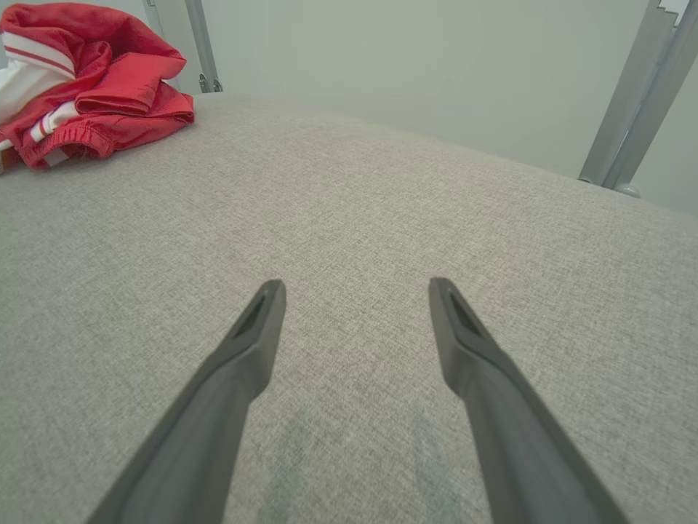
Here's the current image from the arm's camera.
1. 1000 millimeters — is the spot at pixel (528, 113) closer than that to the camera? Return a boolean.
True
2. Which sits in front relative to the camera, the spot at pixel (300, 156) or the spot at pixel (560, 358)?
The spot at pixel (560, 358)
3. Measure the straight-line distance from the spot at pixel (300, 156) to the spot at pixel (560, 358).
About 253 millimeters
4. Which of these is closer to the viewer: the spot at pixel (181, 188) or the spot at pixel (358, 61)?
The spot at pixel (181, 188)
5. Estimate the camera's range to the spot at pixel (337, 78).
About 757 millimeters
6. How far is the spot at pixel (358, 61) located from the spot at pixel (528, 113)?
About 341 millimeters
